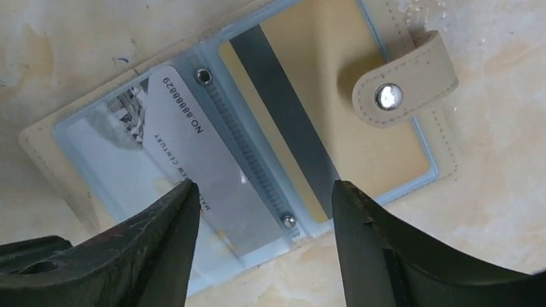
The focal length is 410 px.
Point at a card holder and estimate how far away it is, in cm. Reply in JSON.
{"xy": [249, 113], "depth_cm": 16.3}
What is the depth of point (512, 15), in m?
0.161
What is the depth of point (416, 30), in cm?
16.2
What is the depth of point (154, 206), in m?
0.114
